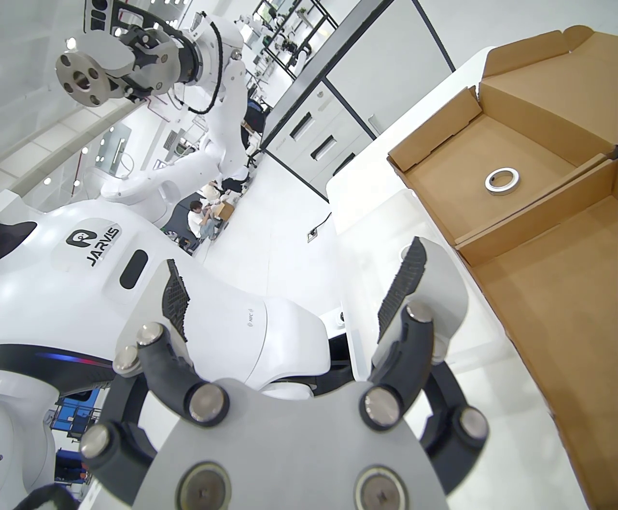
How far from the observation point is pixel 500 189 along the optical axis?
0.375 m

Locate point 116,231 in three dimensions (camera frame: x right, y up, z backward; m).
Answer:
(-0.267, 0.023, -0.343)

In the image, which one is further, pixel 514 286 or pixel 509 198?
pixel 509 198

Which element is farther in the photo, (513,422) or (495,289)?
(495,289)

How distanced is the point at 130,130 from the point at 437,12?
19.605 ft

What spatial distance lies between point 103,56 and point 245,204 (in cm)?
434.6

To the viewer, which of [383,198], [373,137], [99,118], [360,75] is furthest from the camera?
[99,118]

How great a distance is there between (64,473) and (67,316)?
4779 millimetres

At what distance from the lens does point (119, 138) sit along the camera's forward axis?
16.894ft

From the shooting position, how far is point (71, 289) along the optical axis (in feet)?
0.906

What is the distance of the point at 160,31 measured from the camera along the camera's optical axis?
0.282 meters

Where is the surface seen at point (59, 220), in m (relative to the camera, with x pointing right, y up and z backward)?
(-0.340, 0.039, -0.323)

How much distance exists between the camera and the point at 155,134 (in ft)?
17.231

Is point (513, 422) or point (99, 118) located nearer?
point (513, 422)

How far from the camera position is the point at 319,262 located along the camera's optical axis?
6.278 feet

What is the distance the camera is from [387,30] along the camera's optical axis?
2.375 feet

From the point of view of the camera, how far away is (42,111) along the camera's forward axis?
150.95 inches

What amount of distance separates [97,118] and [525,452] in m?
6.777

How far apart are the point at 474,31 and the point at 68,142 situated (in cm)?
619.6

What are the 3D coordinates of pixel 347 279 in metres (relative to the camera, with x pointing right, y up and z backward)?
(0.103, -0.067, -0.474)

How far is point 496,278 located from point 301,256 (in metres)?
1.871

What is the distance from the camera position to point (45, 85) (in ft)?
11.893

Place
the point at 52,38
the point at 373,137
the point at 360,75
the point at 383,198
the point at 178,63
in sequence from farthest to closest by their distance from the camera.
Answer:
the point at 52,38
the point at 373,137
the point at 360,75
the point at 383,198
the point at 178,63
